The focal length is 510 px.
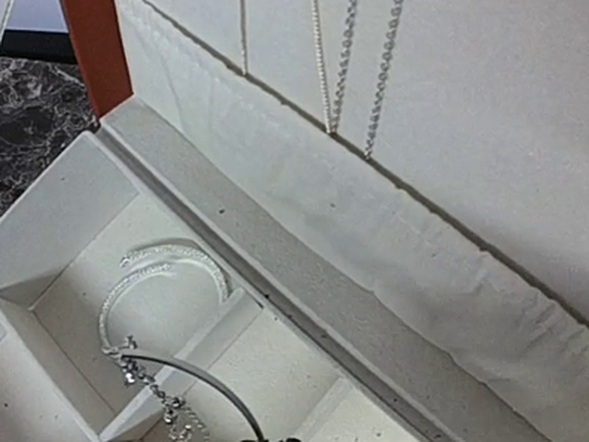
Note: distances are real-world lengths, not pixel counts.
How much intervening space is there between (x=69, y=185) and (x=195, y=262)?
0.211ft

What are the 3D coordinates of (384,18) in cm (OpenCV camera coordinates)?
(1.7, -3.7, 8.7)

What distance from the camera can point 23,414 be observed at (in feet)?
0.670

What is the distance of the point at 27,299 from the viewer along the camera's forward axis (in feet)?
0.710

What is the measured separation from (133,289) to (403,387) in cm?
13.1

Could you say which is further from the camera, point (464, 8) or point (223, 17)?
point (223, 17)

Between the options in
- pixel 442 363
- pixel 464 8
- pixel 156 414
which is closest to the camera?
pixel 464 8

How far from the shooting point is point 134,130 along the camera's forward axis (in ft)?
0.602

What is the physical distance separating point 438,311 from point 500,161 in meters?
0.054

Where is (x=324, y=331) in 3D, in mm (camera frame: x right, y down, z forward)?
(9, 33, 152)

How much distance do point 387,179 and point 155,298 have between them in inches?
5.45

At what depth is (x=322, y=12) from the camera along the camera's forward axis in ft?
0.318

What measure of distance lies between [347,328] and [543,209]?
7.7 centimetres

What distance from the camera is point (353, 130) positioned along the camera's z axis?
0.378 feet

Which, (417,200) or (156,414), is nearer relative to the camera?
(417,200)

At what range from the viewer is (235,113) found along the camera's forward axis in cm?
13.8

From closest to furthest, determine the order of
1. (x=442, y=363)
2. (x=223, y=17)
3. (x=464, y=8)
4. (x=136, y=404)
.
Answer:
(x=464, y=8) → (x=223, y=17) → (x=442, y=363) → (x=136, y=404)

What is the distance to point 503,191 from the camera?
0.306 ft

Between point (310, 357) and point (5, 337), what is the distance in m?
0.148

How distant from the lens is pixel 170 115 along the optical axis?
0.177m

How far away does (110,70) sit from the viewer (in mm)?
174

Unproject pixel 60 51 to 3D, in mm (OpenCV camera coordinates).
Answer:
(-151, -109, 293)

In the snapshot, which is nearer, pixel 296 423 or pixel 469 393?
pixel 469 393
